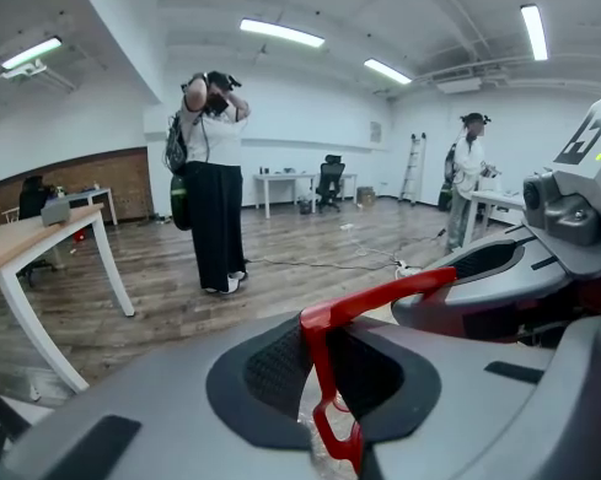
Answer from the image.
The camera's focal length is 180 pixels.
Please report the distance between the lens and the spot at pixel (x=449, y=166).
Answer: 1.64 meters
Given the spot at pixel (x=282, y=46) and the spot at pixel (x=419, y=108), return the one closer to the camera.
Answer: the spot at pixel (x=282, y=46)
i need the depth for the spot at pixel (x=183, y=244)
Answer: 2.17 meters
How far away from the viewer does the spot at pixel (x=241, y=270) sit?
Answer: 1.49 meters
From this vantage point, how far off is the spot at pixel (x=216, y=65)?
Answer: 2.50 meters
